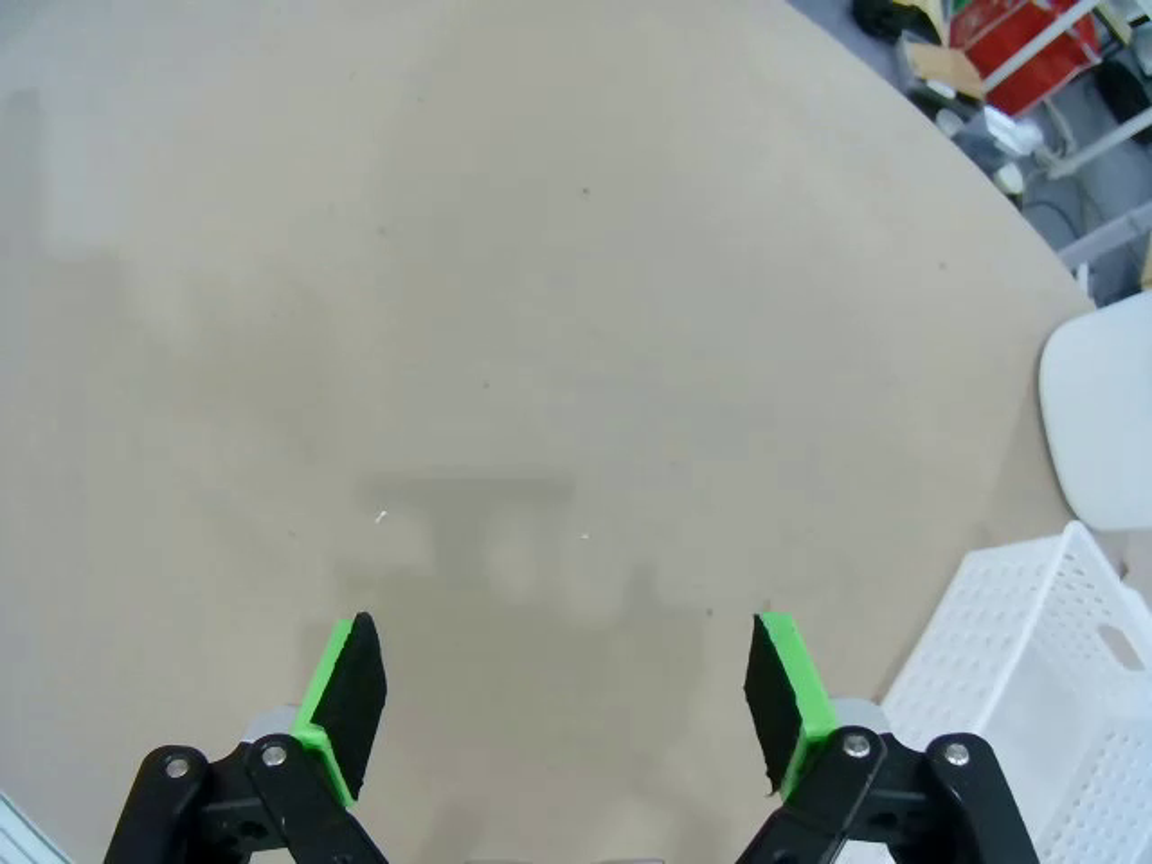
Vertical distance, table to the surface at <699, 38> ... 0.0 inches
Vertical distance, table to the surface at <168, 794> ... 6.2 inches
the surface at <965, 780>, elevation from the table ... 7.0 inches
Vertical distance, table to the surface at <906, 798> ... 6.8 inches
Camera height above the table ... 9.8 inches
